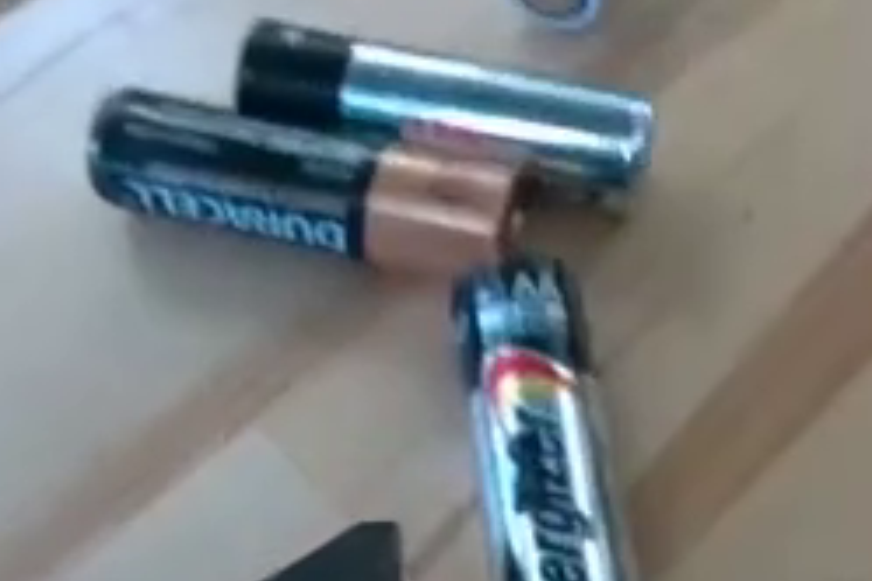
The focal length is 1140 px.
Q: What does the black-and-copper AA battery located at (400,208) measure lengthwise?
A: 1.9 inches
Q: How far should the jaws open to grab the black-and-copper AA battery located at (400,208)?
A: 0.5 inches
